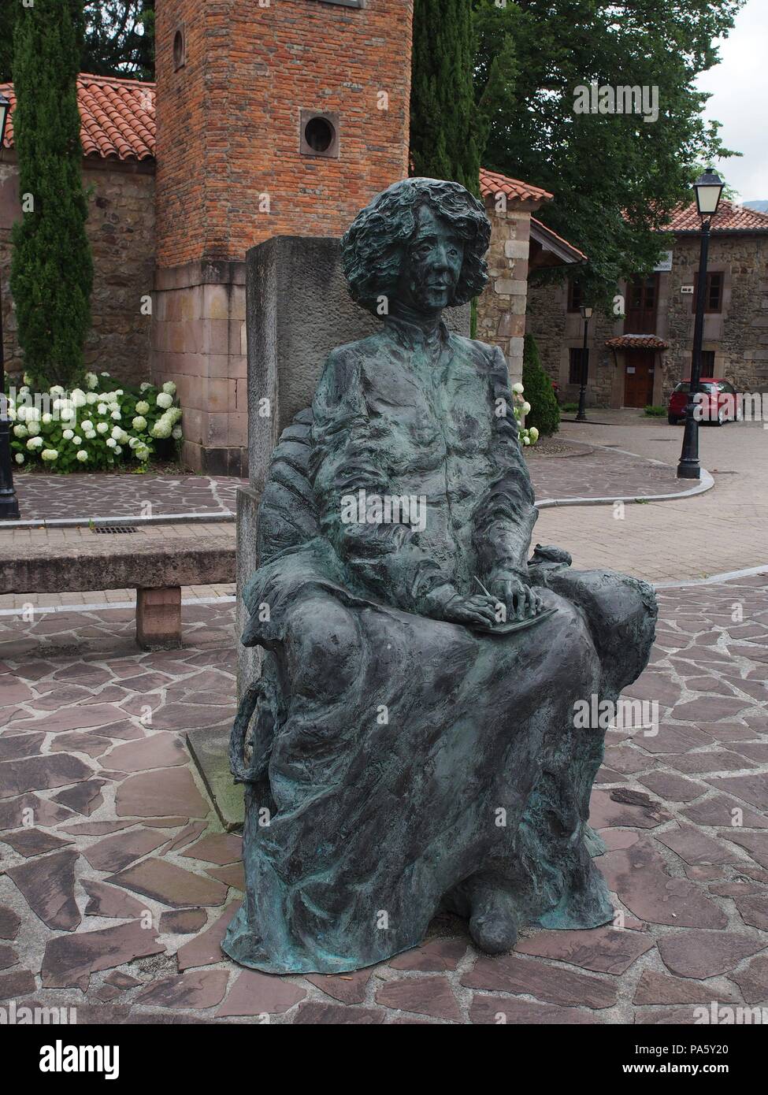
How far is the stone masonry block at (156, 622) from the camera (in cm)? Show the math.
Edges: (158, 588), (158, 649)
Actual size ≈ 36.6 cm
Size in the image = 649 - 588 = 61 px
Focal length ≈ 1040 px
Distance from the camera = focal length · actual size / size in the image = 1040 · 36.6 / 61 = 624.0 cm
